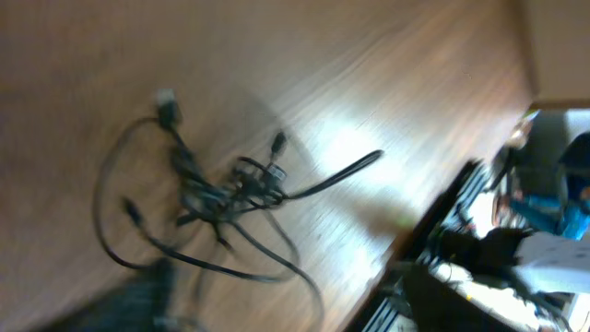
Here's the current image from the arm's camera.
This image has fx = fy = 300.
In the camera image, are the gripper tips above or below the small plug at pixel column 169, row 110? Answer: In the camera image, the gripper tips are below the small plug at pixel column 169, row 110.
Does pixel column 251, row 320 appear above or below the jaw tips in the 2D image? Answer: Pixel column 251, row 320 appears below the jaw tips in the 2D image.
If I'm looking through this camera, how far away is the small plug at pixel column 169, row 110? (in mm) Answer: The small plug at pixel column 169, row 110 sits 288 millimeters from the camera.
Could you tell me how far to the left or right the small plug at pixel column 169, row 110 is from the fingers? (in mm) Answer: The lateral offset of the small plug at pixel column 169, row 110 from the gripper fingertips is 122 millimeters left.
